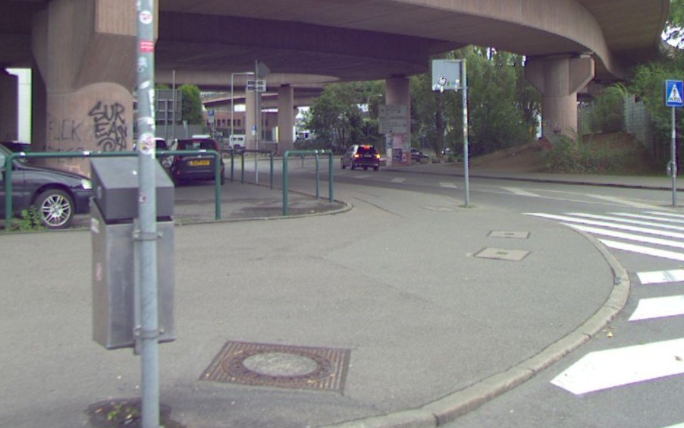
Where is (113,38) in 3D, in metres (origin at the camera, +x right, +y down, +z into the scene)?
(-4.91, -3.60, 15.53)

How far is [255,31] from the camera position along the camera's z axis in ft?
108

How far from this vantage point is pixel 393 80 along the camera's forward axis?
200 feet

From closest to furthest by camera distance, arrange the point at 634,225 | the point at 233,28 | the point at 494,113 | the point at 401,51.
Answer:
the point at 634,225 < the point at 233,28 < the point at 401,51 < the point at 494,113

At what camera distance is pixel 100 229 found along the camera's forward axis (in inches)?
386

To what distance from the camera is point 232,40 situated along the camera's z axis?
31752 mm

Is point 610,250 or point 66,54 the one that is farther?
point 66,54

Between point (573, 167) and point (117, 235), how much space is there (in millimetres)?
33408

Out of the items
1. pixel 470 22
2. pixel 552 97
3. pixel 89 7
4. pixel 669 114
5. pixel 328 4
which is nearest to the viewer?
pixel 89 7

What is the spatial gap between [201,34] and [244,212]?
19.6 m

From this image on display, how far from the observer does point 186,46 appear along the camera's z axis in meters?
31.5

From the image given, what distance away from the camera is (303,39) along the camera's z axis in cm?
3592

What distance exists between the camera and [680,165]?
3483 centimetres

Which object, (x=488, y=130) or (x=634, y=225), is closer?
(x=634, y=225)

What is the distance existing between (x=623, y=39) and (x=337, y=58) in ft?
109

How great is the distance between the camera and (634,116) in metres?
44.5

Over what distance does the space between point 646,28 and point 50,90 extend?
168 feet

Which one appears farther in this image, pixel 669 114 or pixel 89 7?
pixel 669 114

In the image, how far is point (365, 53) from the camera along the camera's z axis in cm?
4149

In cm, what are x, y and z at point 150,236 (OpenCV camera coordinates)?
(-231, 26, 903)

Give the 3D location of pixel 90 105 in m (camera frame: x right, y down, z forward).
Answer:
(-5.59, -2.29, 16.25)

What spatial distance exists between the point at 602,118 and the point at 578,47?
32.5 feet

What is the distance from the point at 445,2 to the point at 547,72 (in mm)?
21504
